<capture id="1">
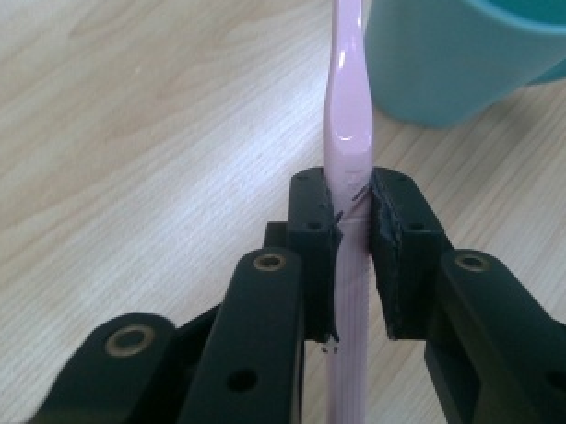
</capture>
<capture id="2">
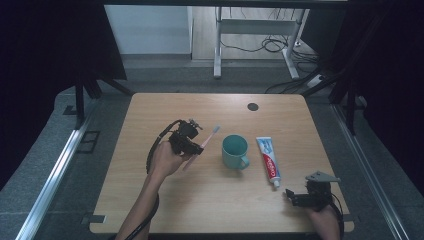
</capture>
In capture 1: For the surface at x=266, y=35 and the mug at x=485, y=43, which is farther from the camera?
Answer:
surface at x=266, y=35
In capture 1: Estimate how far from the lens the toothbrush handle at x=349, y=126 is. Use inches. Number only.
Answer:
3.8
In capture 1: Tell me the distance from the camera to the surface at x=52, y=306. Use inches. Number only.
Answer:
7.5
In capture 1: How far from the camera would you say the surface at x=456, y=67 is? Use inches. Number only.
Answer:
5.7
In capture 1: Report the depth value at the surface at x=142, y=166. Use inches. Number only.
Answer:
8.0
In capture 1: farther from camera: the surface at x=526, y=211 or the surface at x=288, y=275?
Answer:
surface at x=526, y=211
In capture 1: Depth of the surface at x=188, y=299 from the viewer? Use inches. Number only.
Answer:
7.6
